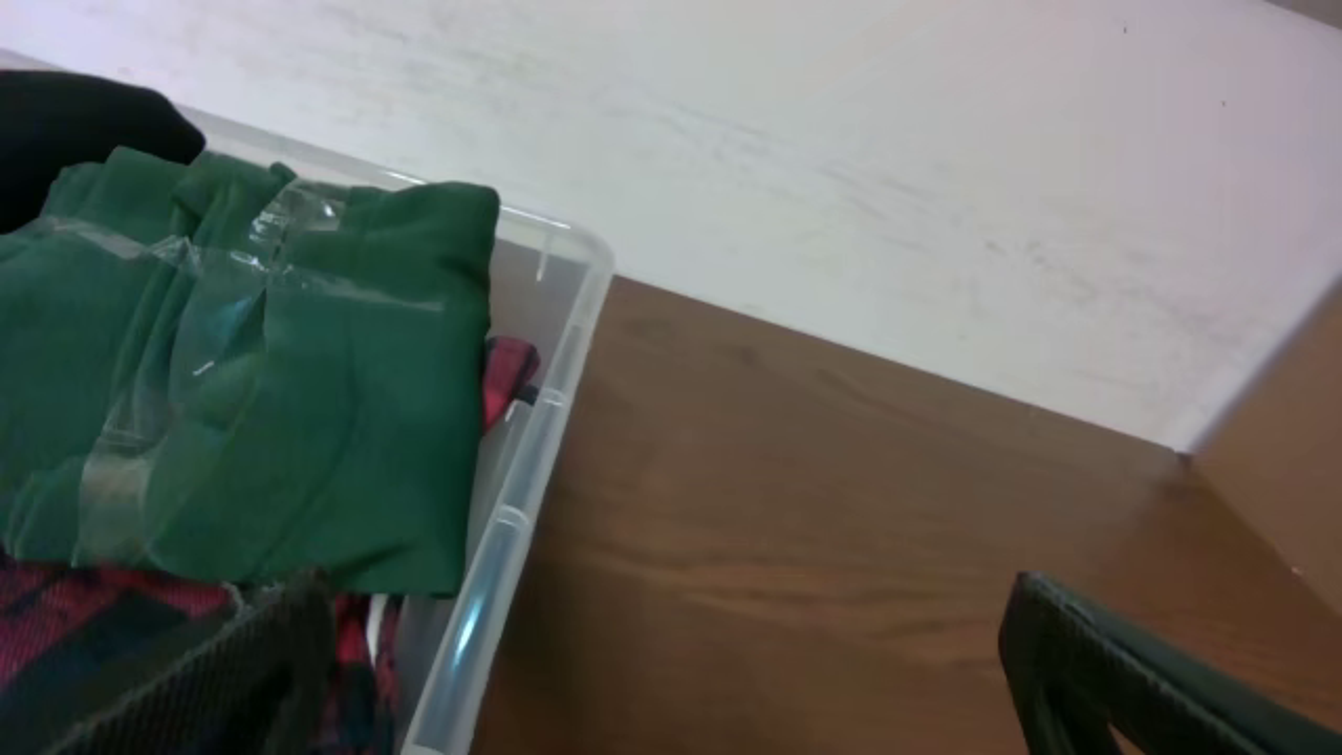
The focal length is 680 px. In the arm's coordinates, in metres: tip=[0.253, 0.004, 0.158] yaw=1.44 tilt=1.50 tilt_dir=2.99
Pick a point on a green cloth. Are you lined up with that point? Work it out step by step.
Green cloth: pixel (244, 451)
Spot straight below the gripper: below the image
Error right in the image ≈ -0.083 m
Error up in the image ≈ 0.047 m
Image right, in the arm's axes = (cos(yaw), sin(yaw)) = (cos(1.44), sin(1.44)) = (0.130, 0.991)
Image up, in the arm's axes = (-sin(yaw), cos(yaw)) = (-0.991, 0.130)
Move = error right × image right + error up × image up = -0.083 × (0.130, 0.991) + 0.047 × (-0.991, 0.130) = (-0.057, -0.076) m
Goal = tip + move = (0.253, 0.004) + (-0.057, -0.076) = (0.196, -0.072) m
Distance to move = √((-0.057)² + (-0.076)²) = 0.095 m
Lined up (within 0.02 m)? 0.095 ≥ 0.02, so no
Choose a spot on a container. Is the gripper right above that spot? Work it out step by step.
Container: pixel (552, 271)
Spot straight below the gripper: below the image
Error right in the image ≈ -0.043 m
Error up in the image ≈ 0.225 m
Image right, in the arm's axes = (cos(yaw), sin(yaw)) = (cos(1.44), sin(1.44)) = (0.130, 0.991)
Image up, in the arm's axes = (-sin(yaw), cos(yaw)) = (-0.991, 0.130)
Move = error right × image right + error up × image up = -0.043 × (0.130, 0.991) + 0.225 × (-0.991, 0.130) = (-0.229, -0.013) m
Goal = tip + move = (0.253, 0.004) + (-0.229, -0.013) = (0.024, -0.009) m
Distance to move = √((-0.229)² + (-0.013)²) = 0.229 m
Lined up (within 0.02 m)? 0.229 ≥ 0.02, so no
